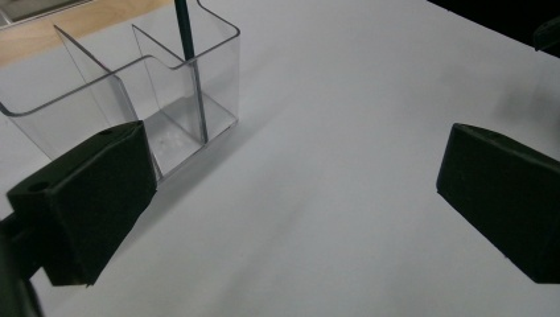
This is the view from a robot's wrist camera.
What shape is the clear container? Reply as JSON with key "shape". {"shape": "rectangular"}
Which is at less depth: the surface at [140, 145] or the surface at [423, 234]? surface at [140, 145]
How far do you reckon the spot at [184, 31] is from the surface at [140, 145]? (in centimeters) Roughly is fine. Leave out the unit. 15
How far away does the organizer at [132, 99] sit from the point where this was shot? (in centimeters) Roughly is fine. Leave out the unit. 15
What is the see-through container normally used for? It is normally used to hold and sort small items such as pens.
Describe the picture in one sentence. Two dark gripper fingers frame a white surface, with a clear divided container holding a thin dark stick at the upper left.
